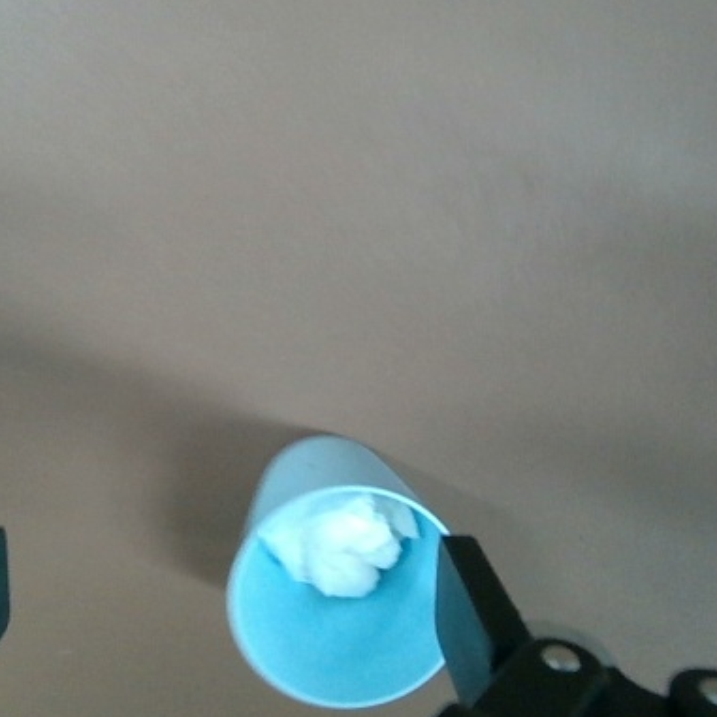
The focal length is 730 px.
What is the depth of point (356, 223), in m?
0.292
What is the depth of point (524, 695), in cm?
9.8
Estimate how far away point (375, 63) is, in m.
0.284
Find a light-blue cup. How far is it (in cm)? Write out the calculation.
Position in the image: (332, 652)
Endpoints: (333, 706), (341, 437)
Size in pixels = √((341 − 333)² + (706 − 437)²) = 269 px
Physical size ≈ 9.6 cm
Distance = focal length × physical size ÷ size in pixels = 730 × 9.6 ÷ 269 = 26.1 cm
